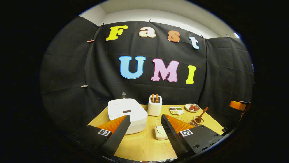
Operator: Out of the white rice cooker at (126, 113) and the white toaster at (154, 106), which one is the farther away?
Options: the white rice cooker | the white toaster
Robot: the white toaster
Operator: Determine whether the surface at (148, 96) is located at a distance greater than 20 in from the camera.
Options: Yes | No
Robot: Yes
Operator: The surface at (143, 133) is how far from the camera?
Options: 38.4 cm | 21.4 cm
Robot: 38.4 cm
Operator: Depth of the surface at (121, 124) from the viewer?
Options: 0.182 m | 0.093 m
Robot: 0.093 m
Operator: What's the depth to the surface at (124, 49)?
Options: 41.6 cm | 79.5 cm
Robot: 79.5 cm
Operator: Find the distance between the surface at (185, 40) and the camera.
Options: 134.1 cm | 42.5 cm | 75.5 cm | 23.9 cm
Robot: 75.5 cm
